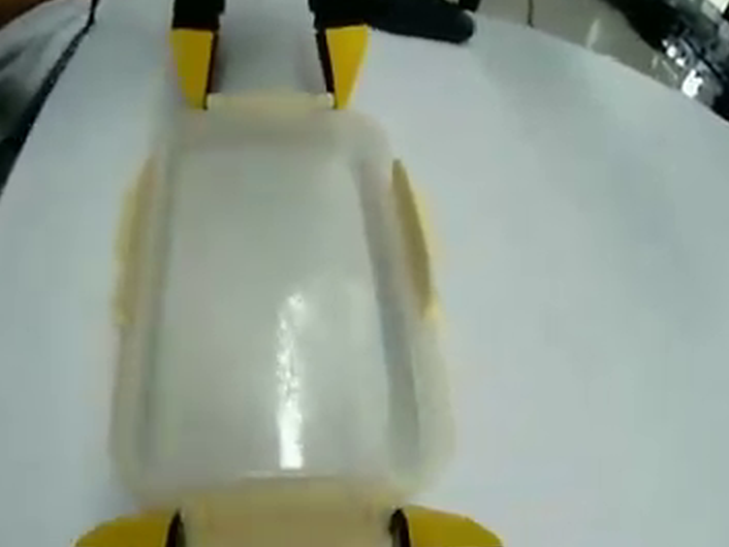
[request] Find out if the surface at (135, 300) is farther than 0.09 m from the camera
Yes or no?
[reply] Yes.
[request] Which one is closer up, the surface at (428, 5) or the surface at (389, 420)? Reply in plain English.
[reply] Measured from the camera, the closer of the surface at (428, 5) and the surface at (389, 420) is the surface at (389, 420).
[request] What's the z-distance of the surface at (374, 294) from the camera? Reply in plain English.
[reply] The camera is separated from the surface at (374, 294) by 0.176 m.
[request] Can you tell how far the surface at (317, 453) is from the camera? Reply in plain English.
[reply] Relative to the camera, the surface at (317, 453) sits at a depth of 0.136 m.
